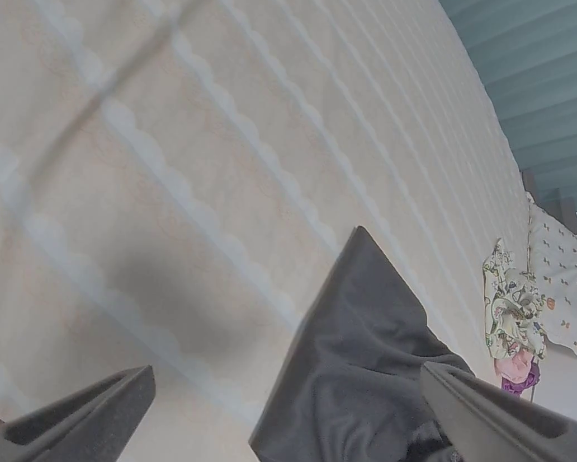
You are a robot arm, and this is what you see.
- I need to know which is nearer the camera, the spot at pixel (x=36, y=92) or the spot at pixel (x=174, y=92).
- The spot at pixel (x=36, y=92).
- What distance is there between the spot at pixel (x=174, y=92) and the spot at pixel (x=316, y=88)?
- 153 mm.
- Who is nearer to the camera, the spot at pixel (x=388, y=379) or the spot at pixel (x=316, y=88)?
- The spot at pixel (x=388, y=379).
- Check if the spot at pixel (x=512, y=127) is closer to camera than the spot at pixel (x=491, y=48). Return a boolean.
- False
